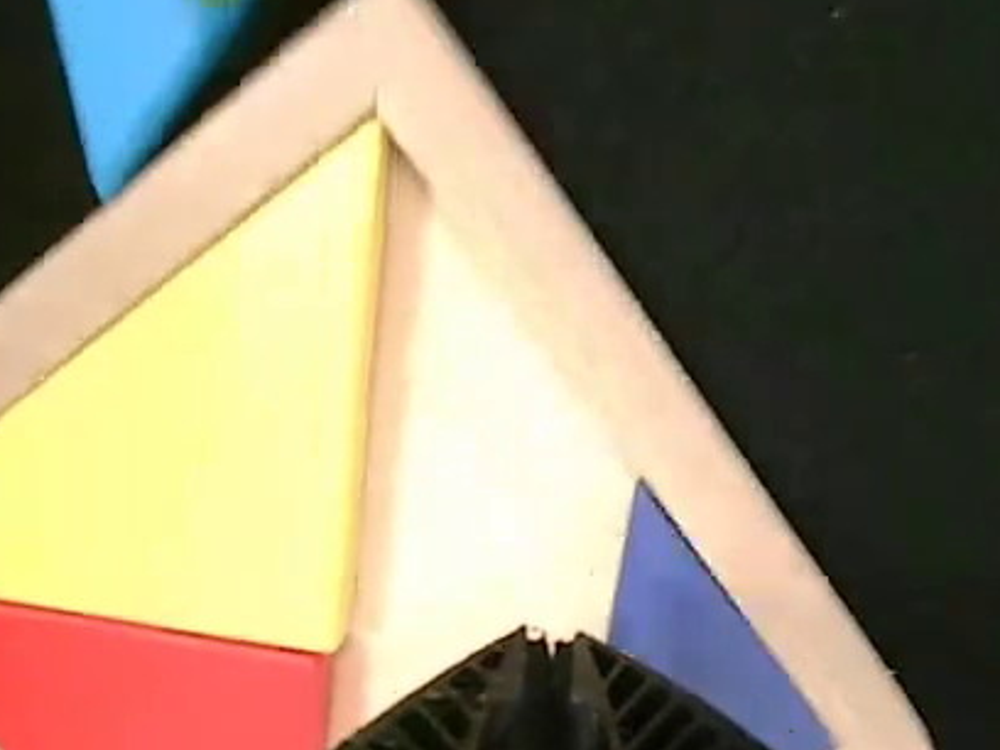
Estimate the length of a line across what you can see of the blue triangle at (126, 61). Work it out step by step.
Real size ~ 2.0 cm
Edges: (67, 75), (232, 36)
Size in the image = sqrt((232 - 67)**2 + (75 - 36)**2) = 170 px
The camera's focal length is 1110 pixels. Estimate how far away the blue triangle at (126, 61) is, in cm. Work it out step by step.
Distance from the camera = focal length * real size / size in the image = 1110 * 2.0 / 170 = 13.1 cm
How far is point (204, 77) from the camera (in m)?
0.132
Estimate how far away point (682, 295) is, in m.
0.149
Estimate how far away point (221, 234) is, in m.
0.142
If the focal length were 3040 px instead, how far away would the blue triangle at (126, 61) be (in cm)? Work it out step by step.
Distance from the camera = focal length * real size / size in the image = 3040 * 2.0 / 170 = 35.8 cm
